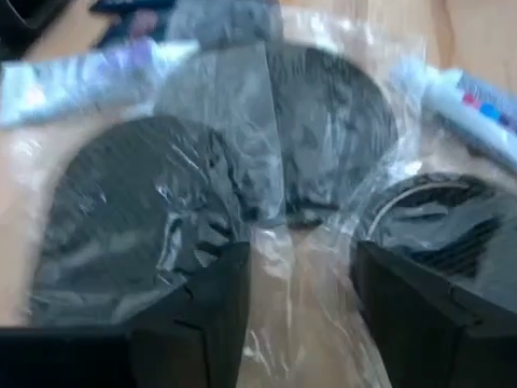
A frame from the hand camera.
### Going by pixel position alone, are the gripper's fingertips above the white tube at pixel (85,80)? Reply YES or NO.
NO

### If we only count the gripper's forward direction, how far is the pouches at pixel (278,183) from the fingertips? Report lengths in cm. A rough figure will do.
2 cm

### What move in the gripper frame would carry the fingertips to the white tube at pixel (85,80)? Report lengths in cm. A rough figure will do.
9 cm to the left, 5 cm up, 7 cm forward

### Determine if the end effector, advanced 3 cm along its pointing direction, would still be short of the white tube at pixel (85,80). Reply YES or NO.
YES

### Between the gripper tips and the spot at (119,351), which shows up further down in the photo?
the spot at (119,351)

